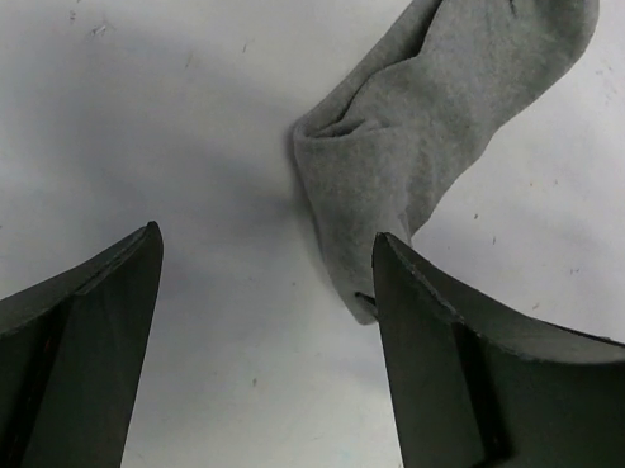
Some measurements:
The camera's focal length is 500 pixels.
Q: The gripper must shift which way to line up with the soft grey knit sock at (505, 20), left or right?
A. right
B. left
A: A.
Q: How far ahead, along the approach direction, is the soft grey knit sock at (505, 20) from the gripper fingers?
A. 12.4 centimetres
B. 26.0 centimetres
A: A.
